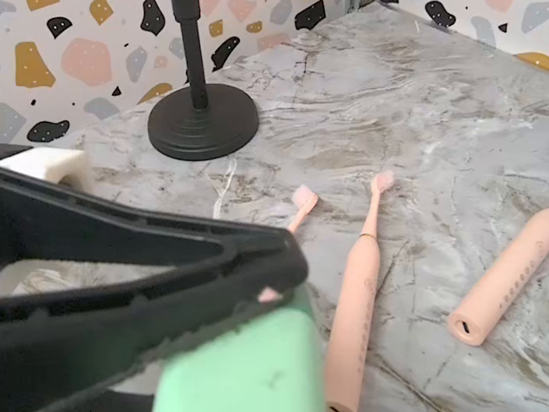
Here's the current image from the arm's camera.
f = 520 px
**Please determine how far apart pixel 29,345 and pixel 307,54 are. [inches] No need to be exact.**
24 in

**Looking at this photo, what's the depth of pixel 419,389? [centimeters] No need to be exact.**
33 cm

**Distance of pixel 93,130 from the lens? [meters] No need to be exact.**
0.55 m

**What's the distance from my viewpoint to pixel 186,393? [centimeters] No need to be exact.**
8 cm

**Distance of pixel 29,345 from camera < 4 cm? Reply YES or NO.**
NO

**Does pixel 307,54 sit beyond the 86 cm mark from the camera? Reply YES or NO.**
NO

